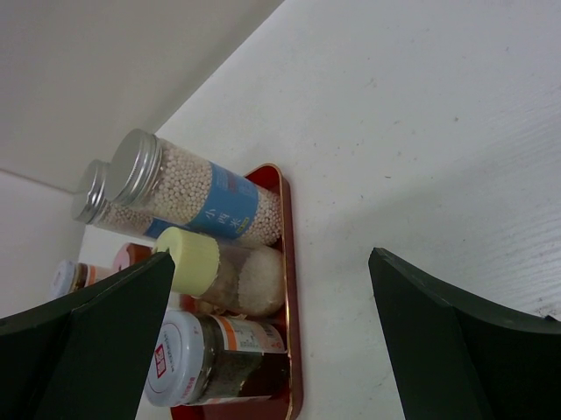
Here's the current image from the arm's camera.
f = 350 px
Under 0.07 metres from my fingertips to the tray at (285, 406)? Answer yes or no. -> no
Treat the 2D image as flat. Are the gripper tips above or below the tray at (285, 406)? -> above
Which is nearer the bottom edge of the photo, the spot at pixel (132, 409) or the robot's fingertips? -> the spot at pixel (132, 409)
